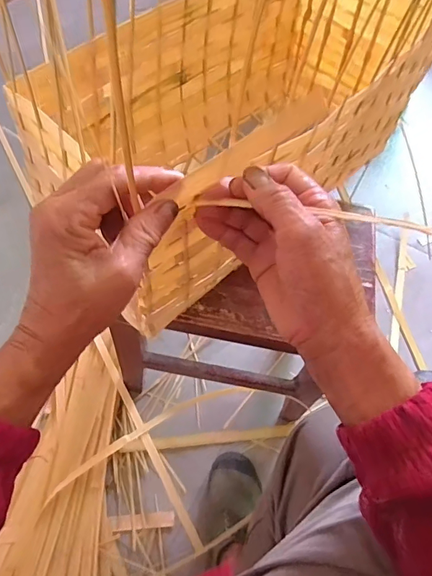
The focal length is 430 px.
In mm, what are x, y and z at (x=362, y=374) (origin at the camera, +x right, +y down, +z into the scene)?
(86, 51, 260)

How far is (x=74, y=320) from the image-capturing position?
10.20 inches

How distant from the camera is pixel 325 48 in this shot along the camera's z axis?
585 mm

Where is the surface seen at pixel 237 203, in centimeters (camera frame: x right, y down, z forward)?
(1.5, -5.9, 30.3)

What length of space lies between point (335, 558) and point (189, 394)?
54.2cm

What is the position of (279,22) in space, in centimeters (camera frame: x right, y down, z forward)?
(8.1, -34.1, 55.3)

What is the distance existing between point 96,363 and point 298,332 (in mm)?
581

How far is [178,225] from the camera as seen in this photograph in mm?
336

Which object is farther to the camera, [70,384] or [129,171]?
[70,384]

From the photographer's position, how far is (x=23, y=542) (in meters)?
0.682

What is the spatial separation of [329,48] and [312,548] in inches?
22.78

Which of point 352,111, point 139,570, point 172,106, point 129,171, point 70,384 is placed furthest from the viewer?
point 70,384

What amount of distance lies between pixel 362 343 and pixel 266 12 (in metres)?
0.459

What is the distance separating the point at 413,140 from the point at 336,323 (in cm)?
112.2

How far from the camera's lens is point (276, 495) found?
0.430 m

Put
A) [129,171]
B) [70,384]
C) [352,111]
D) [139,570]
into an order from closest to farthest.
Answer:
[129,171] < [352,111] < [139,570] < [70,384]

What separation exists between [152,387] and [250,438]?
199 mm

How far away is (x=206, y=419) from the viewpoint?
2.606ft

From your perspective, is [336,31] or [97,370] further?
[97,370]

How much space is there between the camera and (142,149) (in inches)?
21.23

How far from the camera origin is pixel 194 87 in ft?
1.767

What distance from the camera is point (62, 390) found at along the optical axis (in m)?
0.775
